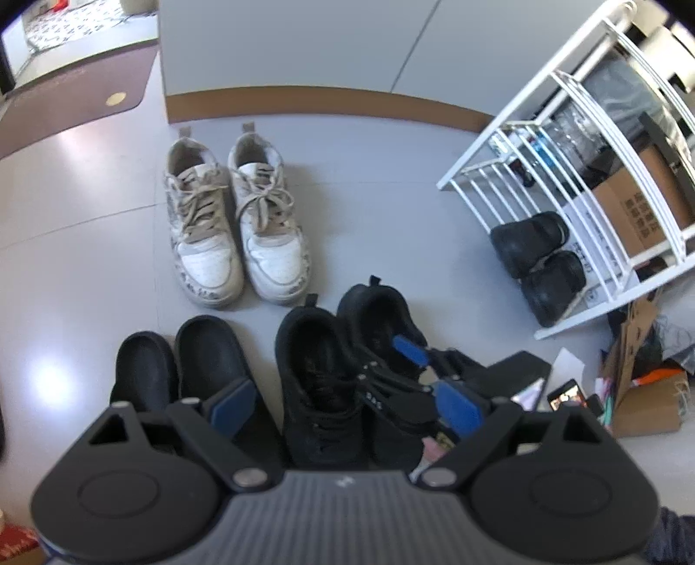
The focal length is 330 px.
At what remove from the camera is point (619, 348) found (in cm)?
60.7

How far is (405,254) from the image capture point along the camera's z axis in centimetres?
59.3

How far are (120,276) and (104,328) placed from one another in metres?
0.092

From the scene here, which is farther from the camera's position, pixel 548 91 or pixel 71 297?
pixel 548 91

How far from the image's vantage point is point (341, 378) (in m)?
0.401

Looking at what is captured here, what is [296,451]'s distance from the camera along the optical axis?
393mm

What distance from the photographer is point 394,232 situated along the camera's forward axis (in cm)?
60.2

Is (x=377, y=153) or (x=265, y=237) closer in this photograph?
(x=265, y=237)

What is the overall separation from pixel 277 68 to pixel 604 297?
970 mm

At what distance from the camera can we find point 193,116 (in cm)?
54.8

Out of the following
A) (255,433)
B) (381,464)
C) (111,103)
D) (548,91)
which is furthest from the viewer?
(548,91)

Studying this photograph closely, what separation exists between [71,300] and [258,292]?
341mm

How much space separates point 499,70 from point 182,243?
31.52 inches

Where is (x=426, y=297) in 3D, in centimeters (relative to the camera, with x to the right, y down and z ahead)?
(14.8, -1.4, 57.6)

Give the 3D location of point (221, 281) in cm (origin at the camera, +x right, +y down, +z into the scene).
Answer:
(-17.5, -3.2, 42.6)

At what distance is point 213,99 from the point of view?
1.712 feet

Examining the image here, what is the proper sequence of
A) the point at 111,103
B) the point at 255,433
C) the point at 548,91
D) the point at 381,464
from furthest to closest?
the point at 548,91 > the point at 111,103 > the point at 381,464 > the point at 255,433

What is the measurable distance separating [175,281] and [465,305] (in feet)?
1.728

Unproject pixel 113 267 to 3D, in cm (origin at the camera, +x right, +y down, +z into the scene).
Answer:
(-39.1, -6.3, 43.4)

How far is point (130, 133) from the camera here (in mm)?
514

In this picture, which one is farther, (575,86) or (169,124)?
(169,124)

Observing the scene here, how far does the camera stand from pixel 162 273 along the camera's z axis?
456 millimetres

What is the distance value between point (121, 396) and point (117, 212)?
336 mm
